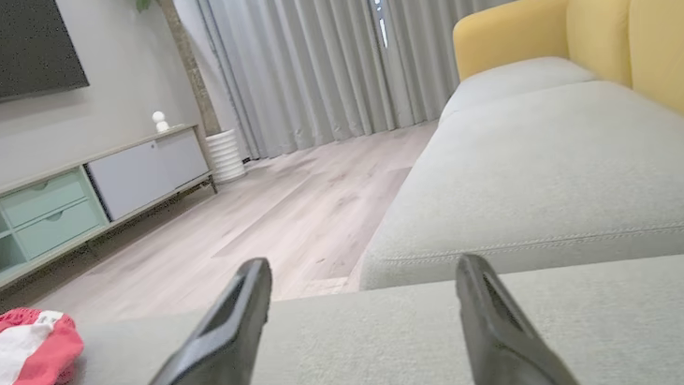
Question: Work out whether the TV cabinet located at <10, 235> or the point at <569, 6> is the more distant one.
Answer: point at <569, 6>

Question: Work out whether the point at <302, 52> or the point at <152, 194> is the more distant one.
Answer: point at <302, 52>

Question: Work out whether the point at <107, 16> or the point at <296, 228> is the more distant one.
Answer: point at <107, 16>

